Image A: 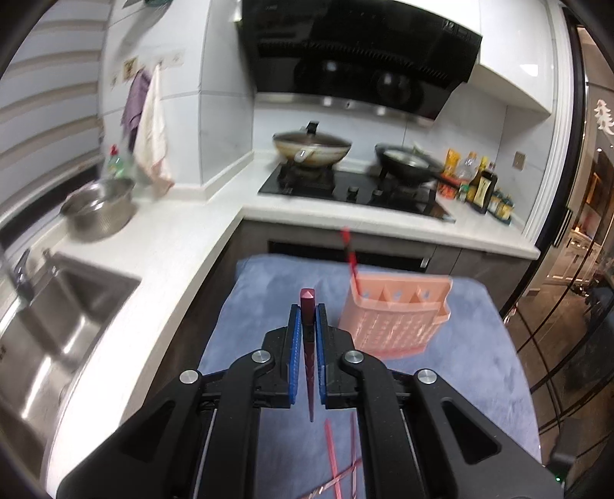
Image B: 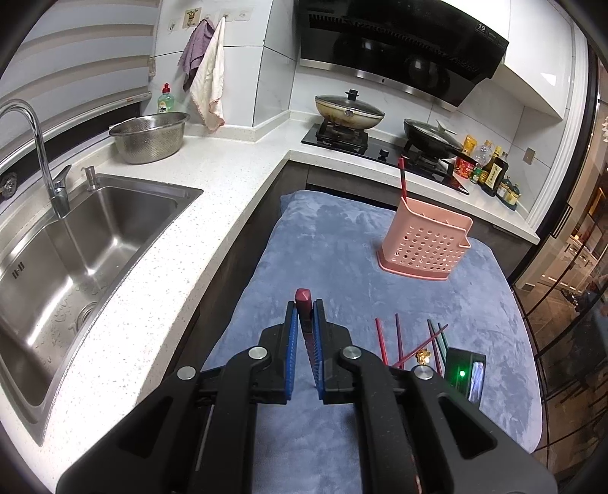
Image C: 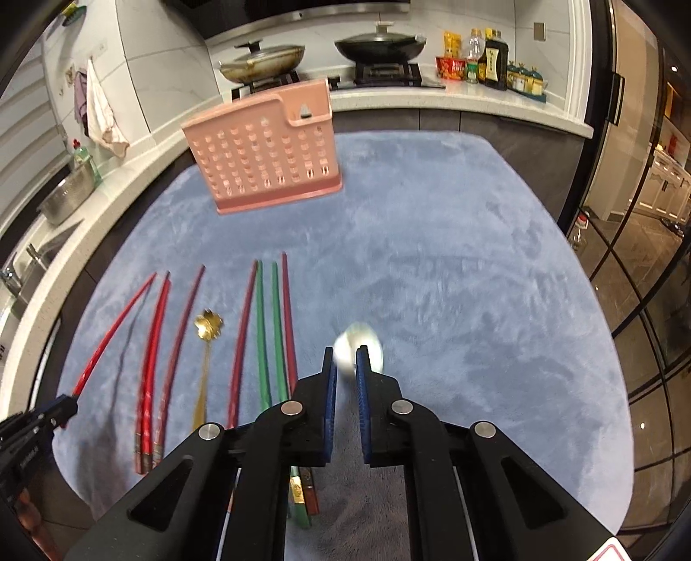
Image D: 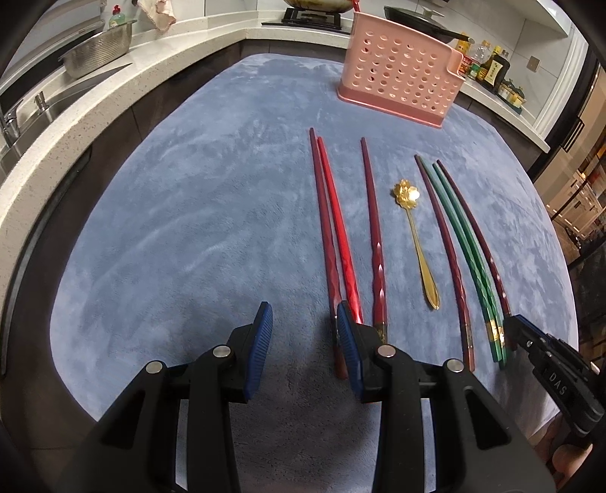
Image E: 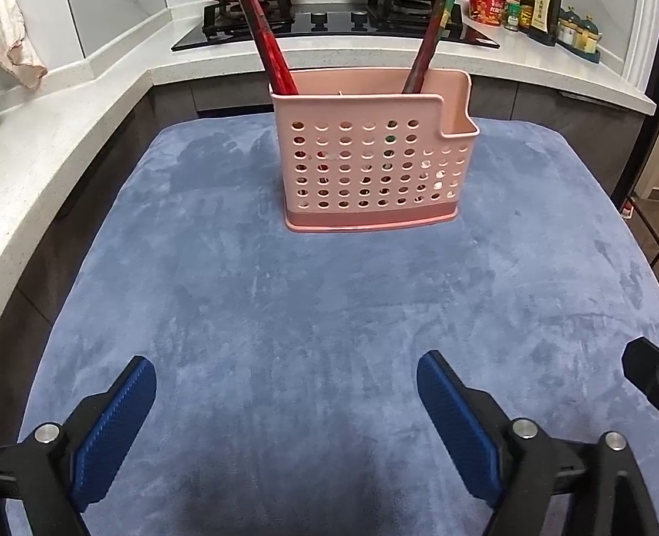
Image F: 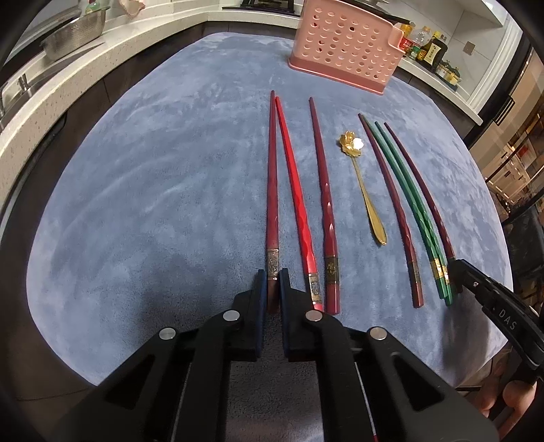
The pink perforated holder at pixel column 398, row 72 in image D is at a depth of 9.3 inches.
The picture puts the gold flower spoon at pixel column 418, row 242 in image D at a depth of 7.1 inches.
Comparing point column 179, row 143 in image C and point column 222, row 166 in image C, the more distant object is point column 179, row 143 in image C.
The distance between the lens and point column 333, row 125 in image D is 9.9 inches.
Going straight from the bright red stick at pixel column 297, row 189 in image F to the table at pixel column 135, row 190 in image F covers 5.0 inches.
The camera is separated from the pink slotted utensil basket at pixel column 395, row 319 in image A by 12.6 inches.
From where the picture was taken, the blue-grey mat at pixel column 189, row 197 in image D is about 6.9 inches away.
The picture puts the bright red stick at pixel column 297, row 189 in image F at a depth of 6.2 inches.
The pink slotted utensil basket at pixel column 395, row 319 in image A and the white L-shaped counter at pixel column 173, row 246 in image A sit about 19.6 inches from each other.
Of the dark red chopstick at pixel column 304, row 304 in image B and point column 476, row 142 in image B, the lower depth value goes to the dark red chopstick at pixel column 304, row 304 in image B.
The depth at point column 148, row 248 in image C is 13.0 inches.
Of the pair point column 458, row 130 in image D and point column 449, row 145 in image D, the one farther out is point column 458, row 130 in image D.
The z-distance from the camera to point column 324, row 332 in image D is 5.5 inches.
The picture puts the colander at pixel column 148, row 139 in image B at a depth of 19.1 inches.
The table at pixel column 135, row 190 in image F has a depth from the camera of 5.4 inches.
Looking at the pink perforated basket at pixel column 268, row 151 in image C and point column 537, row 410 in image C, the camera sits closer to point column 537, row 410 in image C.
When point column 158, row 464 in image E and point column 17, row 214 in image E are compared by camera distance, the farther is point column 17, row 214 in image E.
